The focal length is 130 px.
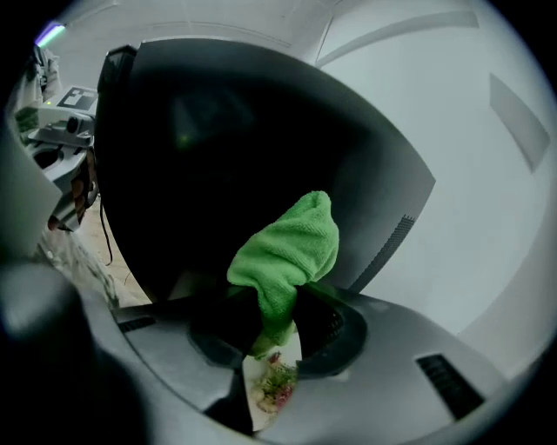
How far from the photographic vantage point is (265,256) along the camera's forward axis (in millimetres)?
92

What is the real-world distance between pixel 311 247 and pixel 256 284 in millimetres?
47

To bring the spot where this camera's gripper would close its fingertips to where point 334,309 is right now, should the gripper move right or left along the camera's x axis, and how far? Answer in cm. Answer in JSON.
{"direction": "right", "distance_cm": 3.5}

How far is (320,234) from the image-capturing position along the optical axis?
9.2 cm

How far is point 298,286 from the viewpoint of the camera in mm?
89

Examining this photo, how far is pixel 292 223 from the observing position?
92mm

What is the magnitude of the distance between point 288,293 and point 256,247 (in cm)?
4.0

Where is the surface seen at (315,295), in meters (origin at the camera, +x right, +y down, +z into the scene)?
(0.022, 0.049, 0.076)

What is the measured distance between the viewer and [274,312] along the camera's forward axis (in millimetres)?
83

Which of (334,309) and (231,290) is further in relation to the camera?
(231,290)

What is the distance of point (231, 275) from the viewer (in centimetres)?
9.3

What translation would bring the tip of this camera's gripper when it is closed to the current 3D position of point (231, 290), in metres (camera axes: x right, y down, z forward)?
(-0.025, -0.006, -0.029)

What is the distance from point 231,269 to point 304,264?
0.055 m

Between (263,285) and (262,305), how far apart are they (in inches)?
0.63

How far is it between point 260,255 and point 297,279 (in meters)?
0.031

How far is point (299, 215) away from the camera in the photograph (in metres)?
0.095

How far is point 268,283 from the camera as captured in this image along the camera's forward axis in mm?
82

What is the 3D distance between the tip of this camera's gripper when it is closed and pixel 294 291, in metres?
0.027

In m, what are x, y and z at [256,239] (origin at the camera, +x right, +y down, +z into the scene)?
(-0.018, 0.015, 0.096)

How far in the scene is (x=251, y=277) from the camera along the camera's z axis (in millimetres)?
88

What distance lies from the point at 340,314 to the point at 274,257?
5.4 centimetres

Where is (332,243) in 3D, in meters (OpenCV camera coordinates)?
(0.040, 0.019, 0.098)

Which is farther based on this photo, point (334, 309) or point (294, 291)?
point (294, 291)
